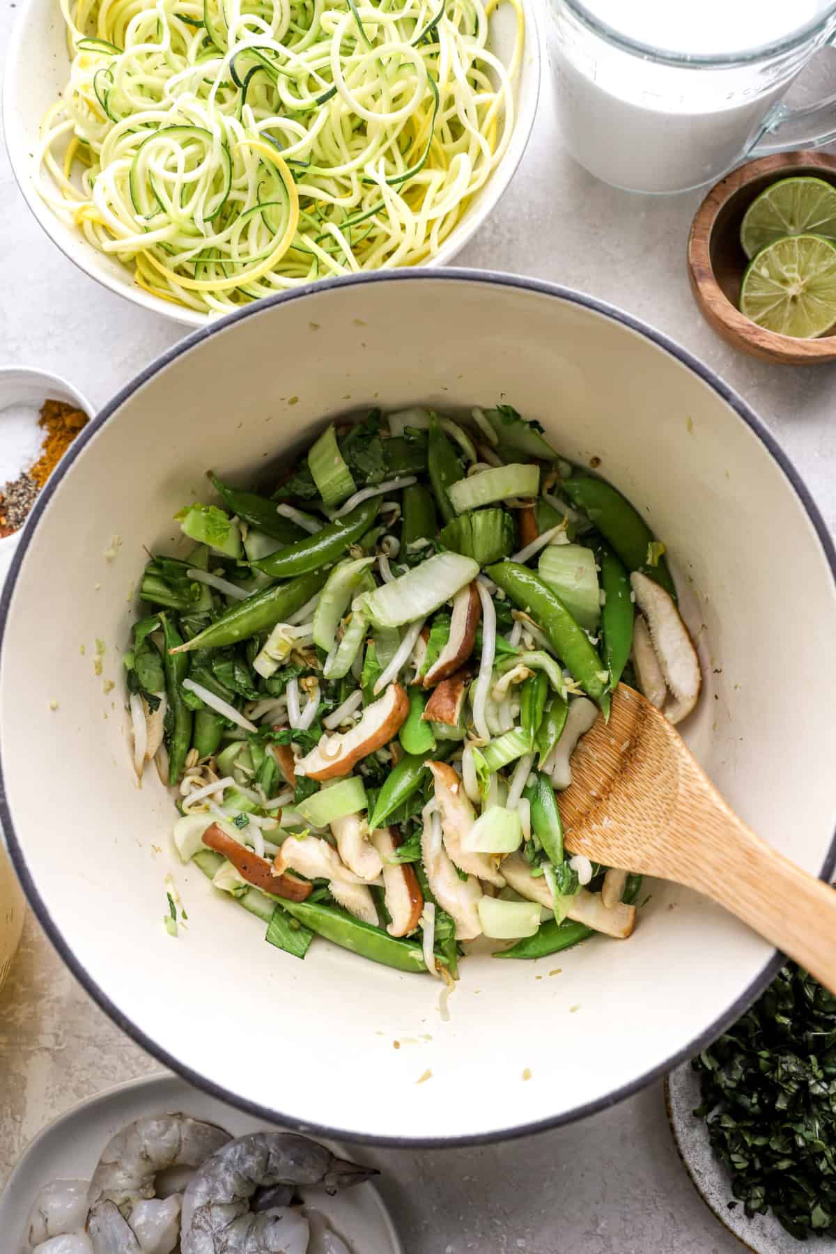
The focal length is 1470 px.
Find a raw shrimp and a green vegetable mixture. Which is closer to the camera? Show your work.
Raw shrimp: pixel (150, 1156), depth ≈ 48.3 cm
Green vegetable mixture: pixel (396, 686), depth ≈ 43.8 cm
Compare the depths: 43.8 < 48.3
Answer: green vegetable mixture
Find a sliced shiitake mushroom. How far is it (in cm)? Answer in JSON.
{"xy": [669, 646], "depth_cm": 44.2}
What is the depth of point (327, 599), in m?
0.439
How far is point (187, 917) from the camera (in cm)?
43.1
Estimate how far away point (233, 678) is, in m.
0.450
